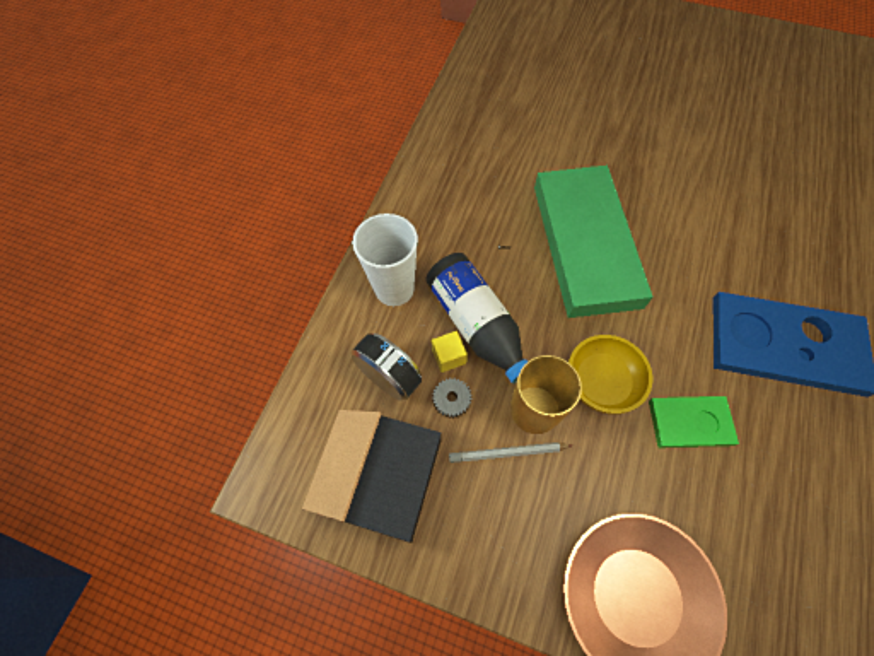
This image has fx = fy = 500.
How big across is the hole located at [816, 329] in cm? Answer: 4
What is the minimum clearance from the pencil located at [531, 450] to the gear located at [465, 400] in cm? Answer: 4
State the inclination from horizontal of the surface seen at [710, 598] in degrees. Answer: 33
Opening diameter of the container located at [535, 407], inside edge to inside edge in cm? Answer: 6
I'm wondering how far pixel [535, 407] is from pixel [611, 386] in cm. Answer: 10
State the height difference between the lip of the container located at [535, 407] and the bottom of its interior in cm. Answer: 9
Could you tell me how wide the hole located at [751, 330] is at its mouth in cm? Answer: 5
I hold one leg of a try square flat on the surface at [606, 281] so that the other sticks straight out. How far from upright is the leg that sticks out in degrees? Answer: 0
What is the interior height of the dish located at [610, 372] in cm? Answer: 2
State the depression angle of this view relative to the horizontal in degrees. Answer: 65
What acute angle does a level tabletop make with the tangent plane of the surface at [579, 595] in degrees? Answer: 32
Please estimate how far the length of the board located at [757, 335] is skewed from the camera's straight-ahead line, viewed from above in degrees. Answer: 75
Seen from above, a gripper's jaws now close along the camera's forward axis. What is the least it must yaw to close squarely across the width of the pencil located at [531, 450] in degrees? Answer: 6
